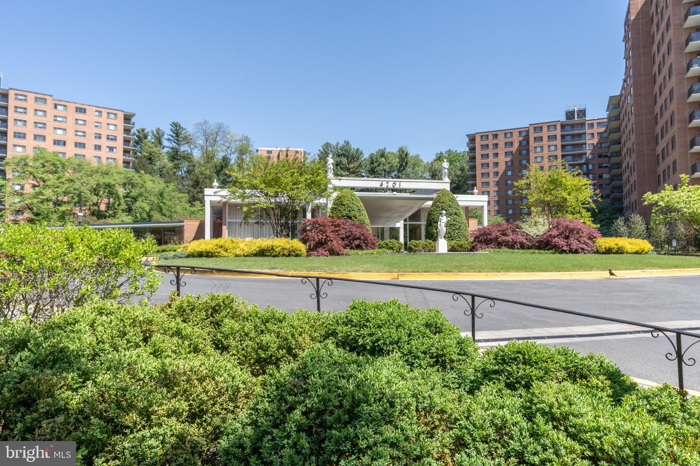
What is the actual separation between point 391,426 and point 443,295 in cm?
801

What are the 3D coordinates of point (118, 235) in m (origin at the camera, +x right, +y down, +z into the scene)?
(-3.56, 0.04, 5.77)

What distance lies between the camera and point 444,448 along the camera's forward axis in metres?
2.32

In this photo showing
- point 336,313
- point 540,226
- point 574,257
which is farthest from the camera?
point 540,226

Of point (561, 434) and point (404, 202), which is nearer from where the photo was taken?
point (561, 434)

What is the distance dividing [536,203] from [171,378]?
41222mm

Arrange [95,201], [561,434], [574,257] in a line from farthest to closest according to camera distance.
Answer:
[95,201], [574,257], [561,434]

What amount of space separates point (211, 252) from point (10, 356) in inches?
749

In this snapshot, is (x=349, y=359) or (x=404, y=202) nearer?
(x=349, y=359)

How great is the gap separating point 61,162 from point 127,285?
47.8 metres

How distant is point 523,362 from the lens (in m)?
3.27

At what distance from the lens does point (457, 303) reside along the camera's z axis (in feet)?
29.5

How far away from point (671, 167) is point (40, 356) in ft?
165

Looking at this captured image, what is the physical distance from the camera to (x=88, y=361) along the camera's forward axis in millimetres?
3338

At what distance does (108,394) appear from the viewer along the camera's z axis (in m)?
2.66

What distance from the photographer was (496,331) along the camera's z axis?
252 inches

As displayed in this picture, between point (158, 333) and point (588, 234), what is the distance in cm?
2553

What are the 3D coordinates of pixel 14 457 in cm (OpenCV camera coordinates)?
(-219, 147, 245)

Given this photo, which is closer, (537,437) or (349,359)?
(537,437)

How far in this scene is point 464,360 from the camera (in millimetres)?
3623

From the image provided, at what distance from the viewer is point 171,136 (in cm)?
7256

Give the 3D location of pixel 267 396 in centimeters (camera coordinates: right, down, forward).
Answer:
(-58, 116, 266)

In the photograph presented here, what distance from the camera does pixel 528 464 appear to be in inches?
85.4
